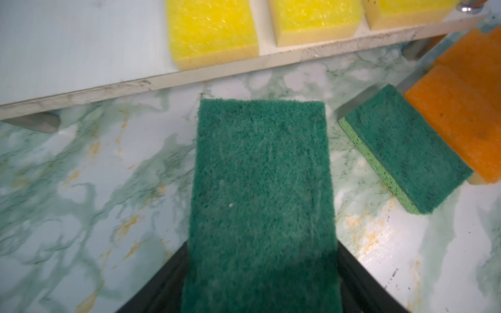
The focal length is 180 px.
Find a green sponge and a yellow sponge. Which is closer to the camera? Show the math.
Green sponge: pixel (263, 242), depth ≈ 8.0 cm
Yellow sponge: pixel (213, 36), depth ≈ 13.4 cm
Comparison: 8.0 < 13.4
Answer: green sponge
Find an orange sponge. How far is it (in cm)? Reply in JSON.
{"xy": [465, 119], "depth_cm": 18.7}
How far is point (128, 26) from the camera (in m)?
0.161
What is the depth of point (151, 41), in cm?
15.7
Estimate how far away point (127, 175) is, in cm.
19.1
